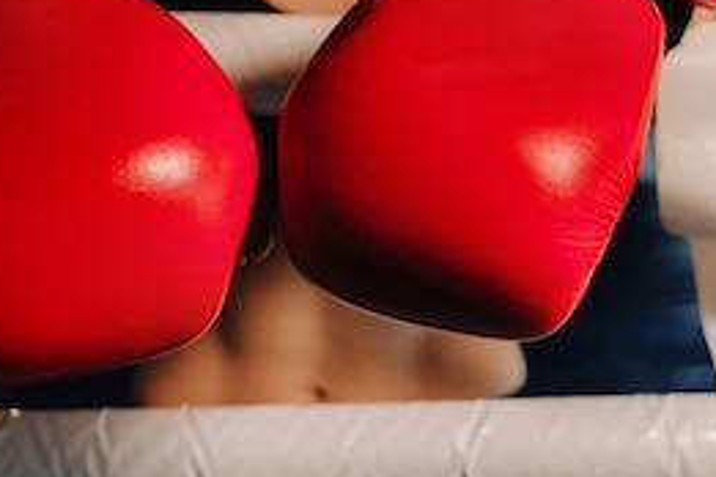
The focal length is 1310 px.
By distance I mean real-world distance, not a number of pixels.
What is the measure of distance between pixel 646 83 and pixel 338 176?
11 centimetres

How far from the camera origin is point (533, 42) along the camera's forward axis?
1.36 ft

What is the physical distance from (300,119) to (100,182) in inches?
2.5

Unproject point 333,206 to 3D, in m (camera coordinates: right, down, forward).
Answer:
(-0.01, -0.01, 0.41)

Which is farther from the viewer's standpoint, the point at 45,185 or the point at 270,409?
the point at 270,409

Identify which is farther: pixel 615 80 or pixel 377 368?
pixel 377 368

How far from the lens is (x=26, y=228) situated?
41cm

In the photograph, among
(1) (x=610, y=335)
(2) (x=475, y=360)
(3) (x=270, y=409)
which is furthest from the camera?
(1) (x=610, y=335)

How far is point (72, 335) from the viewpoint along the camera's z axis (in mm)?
413

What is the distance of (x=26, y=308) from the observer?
1.35ft

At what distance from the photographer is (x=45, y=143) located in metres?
0.41

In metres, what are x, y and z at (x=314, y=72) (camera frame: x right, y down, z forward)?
(-0.01, -0.05, 0.43)

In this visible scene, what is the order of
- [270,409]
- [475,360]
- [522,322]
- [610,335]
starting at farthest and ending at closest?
[610,335], [475,360], [270,409], [522,322]

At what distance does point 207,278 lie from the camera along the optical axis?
1.38 feet

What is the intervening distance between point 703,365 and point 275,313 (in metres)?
1.61

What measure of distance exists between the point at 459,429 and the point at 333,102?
163mm

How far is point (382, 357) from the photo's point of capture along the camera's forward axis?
2.44 feet

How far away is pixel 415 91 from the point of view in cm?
41

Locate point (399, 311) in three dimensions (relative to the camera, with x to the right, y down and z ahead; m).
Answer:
(0.01, 0.02, 0.42)

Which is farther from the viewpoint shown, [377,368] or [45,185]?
[377,368]

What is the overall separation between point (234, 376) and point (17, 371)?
1.11 feet

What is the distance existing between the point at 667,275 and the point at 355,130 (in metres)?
2.55

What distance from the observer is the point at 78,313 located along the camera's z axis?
16.2 inches
